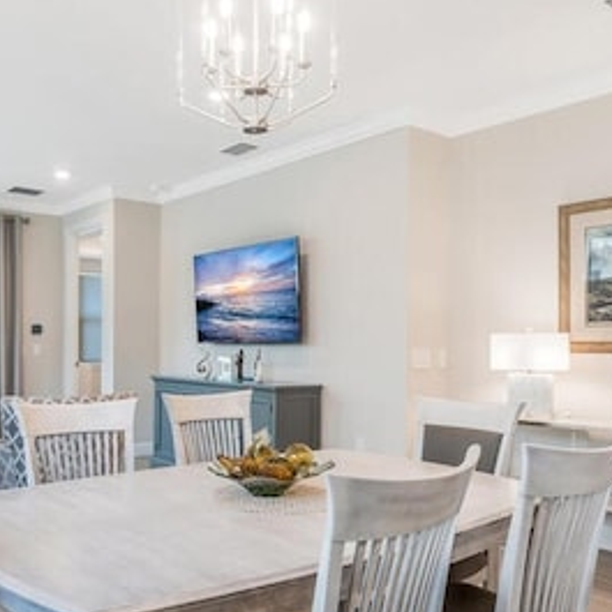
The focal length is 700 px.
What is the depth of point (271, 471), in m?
2.13
